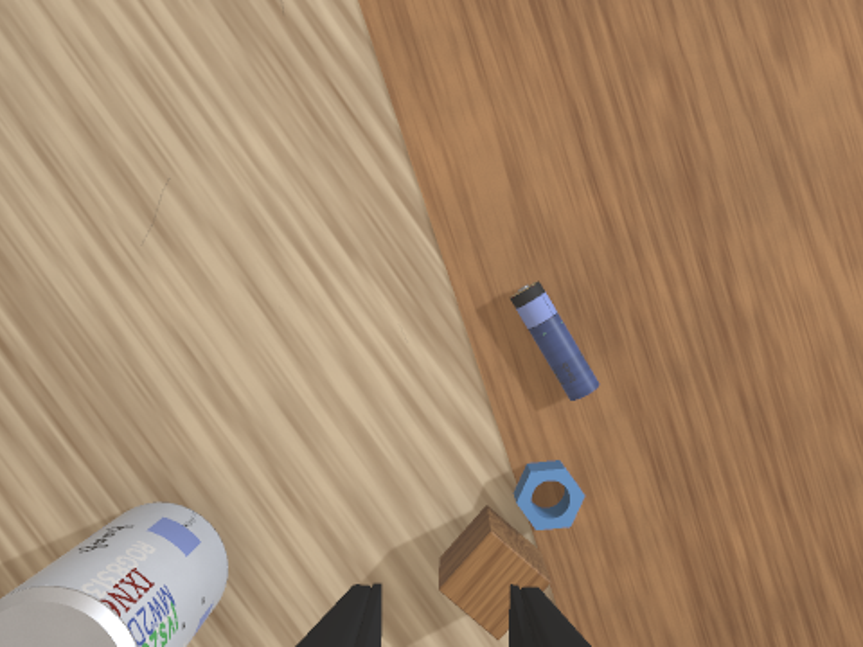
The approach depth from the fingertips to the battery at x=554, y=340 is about 20.2 centimetres.
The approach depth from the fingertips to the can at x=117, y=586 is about 13.5 centimetres.
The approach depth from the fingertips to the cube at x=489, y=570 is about 18.6 centimetres.
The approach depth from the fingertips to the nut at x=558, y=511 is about 21.6 centimetres.
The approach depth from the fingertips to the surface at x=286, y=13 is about 21.2 centimetres.
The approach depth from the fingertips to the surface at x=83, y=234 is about 21.8 centimetres.
